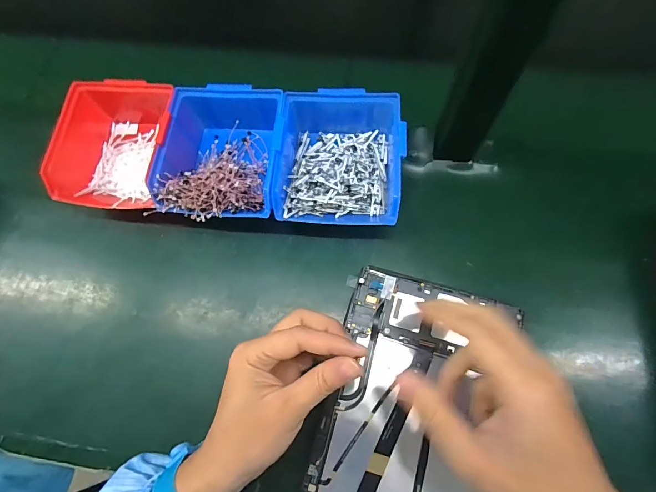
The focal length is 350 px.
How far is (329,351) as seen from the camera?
0.789 feet

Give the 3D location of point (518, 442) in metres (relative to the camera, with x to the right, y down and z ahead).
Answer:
(0.105, 0.109, 0.193)

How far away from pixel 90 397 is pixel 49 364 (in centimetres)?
5.8

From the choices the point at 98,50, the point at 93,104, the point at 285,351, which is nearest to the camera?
the point at 285,351

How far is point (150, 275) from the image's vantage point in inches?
14.81

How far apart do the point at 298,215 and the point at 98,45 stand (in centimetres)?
47.4

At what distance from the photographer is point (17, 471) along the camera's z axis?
50.4 centimetres

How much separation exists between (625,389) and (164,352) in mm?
437

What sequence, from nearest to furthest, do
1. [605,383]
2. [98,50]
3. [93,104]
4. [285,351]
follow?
[285,351] → [605,383] → [93,104] → [98,50]

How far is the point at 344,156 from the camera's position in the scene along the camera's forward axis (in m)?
0.40

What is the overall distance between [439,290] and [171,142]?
313mm

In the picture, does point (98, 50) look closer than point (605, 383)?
No

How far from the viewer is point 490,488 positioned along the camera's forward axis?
194 millimetres

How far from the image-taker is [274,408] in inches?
9.15

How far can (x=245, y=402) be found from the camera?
234 millimetres

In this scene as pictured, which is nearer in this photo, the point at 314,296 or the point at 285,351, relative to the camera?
the point at 285,351

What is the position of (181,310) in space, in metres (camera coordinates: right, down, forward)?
(-0.152, 0.067, 0.363)

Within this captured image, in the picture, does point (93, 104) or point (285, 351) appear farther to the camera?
point (93, 104)

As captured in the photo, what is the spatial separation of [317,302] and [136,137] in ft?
0.99

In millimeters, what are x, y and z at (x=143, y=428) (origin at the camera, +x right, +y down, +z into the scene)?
(-175, 174, 331)

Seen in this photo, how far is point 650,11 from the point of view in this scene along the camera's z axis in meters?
0.83

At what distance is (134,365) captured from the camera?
35.1cm

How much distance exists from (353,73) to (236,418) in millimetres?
421
